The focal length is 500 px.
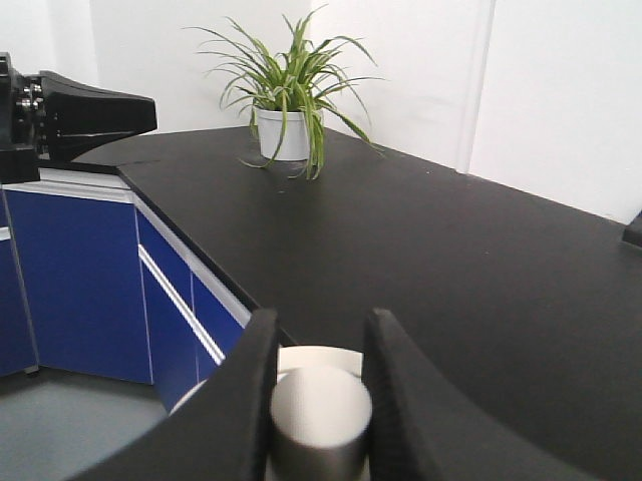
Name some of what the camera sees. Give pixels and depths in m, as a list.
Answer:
- potted plant (286, 110): 1.210 m

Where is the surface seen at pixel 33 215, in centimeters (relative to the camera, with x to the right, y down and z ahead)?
(-76.4, -2.0, 131.2)

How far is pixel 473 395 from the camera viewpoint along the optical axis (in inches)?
20.07

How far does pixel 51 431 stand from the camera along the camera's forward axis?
1.374 m

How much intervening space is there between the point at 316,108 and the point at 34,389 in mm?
1215

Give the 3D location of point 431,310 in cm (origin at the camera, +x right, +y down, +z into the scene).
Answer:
(14.4, 11.5, 65.4)

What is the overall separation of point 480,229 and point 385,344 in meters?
0.863

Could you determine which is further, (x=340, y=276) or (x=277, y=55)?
(x=277, y=55)

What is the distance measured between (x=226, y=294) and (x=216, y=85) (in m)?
0.981

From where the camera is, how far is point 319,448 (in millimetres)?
87

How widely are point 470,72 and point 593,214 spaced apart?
43.6 cm

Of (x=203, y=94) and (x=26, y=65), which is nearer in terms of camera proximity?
(x=203, y=94)

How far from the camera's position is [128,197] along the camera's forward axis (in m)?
1.231

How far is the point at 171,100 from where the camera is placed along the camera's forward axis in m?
1.501

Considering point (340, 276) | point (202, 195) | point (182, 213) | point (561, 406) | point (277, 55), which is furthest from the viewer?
point (277, 55)

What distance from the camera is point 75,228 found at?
1.325m

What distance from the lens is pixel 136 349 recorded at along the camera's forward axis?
4.783 ft

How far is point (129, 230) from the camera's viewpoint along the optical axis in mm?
1286
